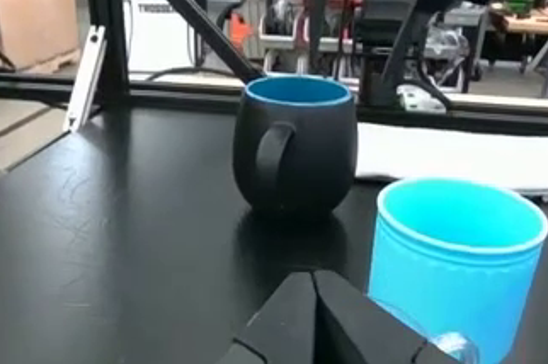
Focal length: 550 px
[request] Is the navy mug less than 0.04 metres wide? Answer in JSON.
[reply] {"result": false}
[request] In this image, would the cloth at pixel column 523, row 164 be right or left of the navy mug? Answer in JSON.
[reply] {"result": "right"}
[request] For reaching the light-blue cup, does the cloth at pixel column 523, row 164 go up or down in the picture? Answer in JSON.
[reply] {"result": "down"}
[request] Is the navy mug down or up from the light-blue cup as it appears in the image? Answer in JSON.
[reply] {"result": "up"}
